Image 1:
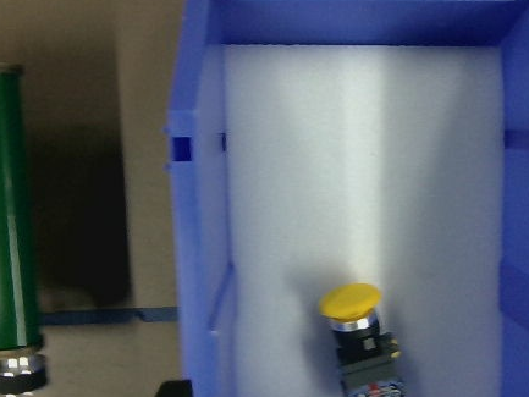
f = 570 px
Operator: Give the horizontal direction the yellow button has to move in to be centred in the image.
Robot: left
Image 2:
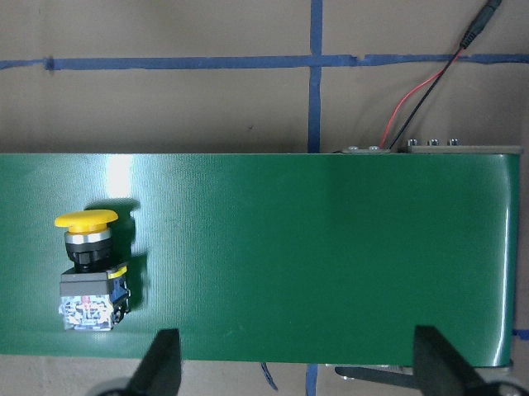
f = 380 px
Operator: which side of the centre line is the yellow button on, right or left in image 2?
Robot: left
